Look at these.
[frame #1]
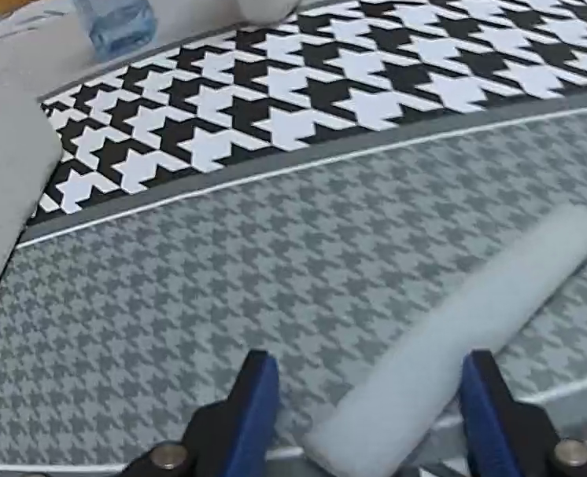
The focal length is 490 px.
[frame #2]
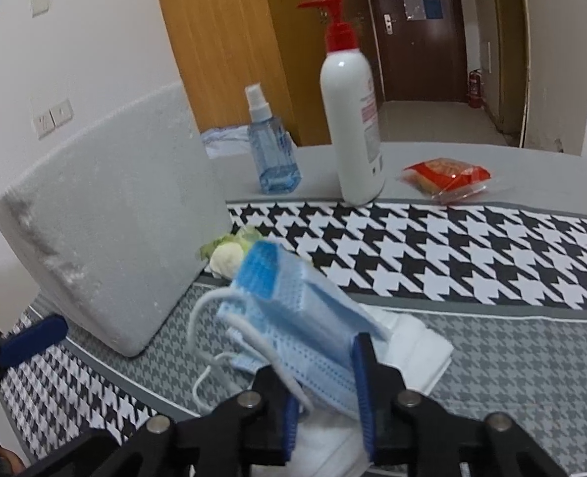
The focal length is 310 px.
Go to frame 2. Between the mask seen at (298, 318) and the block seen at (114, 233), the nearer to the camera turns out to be the mask.
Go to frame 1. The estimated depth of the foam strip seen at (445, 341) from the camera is 12.0 cm.
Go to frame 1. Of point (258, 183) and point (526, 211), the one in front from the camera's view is point (526, 211).
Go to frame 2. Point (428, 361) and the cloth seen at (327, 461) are 7.1 cm apart.
